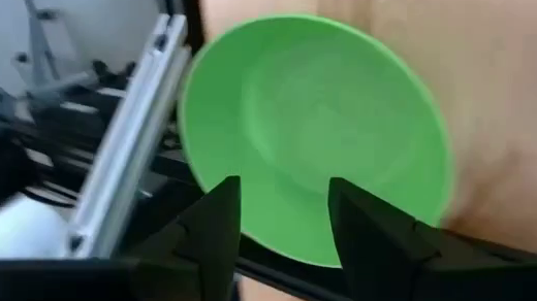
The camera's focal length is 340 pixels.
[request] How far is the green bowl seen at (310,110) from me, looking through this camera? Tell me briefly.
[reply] About 7.0 in.
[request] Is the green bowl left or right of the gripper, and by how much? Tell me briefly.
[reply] Should be 0.7 in to the right.
